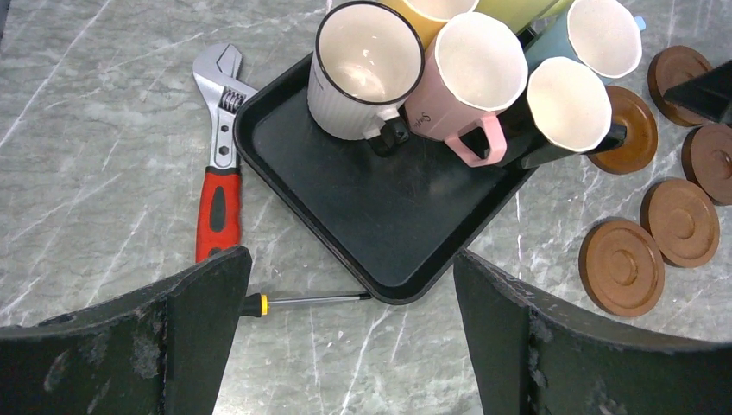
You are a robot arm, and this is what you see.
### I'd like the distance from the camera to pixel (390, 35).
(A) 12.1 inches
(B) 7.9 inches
A

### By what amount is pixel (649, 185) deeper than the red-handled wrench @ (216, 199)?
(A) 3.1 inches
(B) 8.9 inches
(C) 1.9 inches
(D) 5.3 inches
D

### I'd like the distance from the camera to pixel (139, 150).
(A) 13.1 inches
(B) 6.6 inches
A

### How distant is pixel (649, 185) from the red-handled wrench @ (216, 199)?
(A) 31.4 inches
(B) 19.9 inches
B

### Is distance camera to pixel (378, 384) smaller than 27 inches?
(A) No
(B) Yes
B

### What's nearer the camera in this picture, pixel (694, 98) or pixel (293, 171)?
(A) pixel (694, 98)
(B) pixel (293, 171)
B

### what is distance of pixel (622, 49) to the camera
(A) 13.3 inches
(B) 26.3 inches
A

